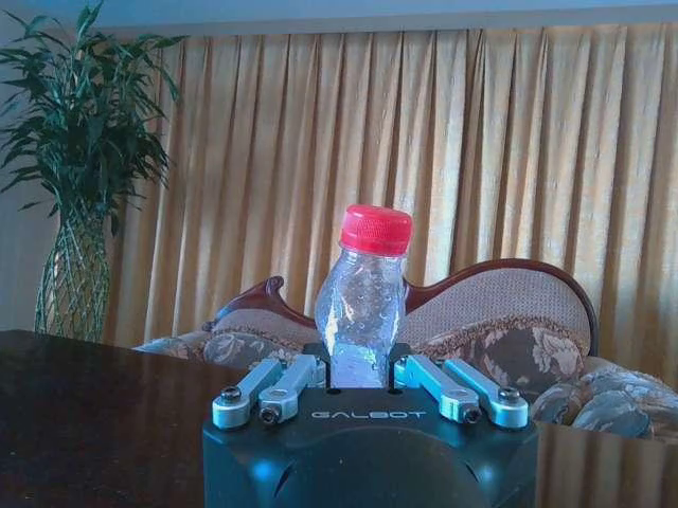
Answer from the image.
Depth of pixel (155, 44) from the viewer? approximately 2086 mm
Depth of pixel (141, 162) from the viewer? approximately 2212 mm
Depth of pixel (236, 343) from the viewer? approximately 1684 mm
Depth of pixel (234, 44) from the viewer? approximately 2634 mm
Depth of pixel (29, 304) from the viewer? approximately 2685 mm
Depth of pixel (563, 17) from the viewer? approximately 2087 mm
